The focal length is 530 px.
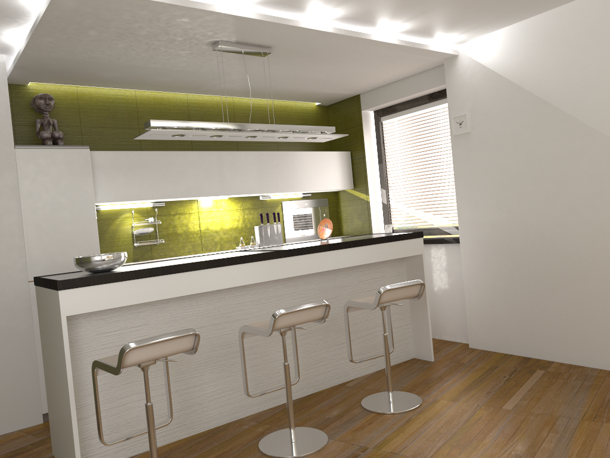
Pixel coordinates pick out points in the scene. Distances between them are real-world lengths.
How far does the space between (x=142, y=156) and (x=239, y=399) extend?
228cm

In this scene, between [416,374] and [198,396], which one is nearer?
[198,396]

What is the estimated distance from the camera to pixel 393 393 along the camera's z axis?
3849mm

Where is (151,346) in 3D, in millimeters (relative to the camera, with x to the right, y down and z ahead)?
(-717, 547, 2469)

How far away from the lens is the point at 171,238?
511 centimetres

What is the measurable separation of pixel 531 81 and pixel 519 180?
2.58ft

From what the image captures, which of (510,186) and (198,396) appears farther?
(510,186)

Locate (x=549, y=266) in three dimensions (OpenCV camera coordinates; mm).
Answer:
(1960, 298, 4235)

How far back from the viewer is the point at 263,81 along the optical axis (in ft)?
16.5

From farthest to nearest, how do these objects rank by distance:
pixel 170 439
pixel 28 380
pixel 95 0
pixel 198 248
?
pixel 198 248 → pixel 28 380 → pixel 170 439 → pixel 95 0

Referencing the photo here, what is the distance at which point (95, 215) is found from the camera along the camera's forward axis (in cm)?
425

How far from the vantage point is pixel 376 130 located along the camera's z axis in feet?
19.7

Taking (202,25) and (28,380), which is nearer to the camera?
(202,25)

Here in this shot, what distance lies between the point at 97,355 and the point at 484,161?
3.44 meters

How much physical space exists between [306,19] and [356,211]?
2749mm

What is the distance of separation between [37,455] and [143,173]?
2324mm

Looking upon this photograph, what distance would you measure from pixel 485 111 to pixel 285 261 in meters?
2.28

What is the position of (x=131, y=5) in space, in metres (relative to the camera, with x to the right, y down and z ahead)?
(-1.01, -1.30, 3.07)

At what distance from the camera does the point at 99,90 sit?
476cm

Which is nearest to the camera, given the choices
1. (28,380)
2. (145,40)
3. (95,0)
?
(95,0)

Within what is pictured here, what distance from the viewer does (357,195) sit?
6102 millimetres

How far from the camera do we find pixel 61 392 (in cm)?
298

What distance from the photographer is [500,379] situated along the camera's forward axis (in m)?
3.96
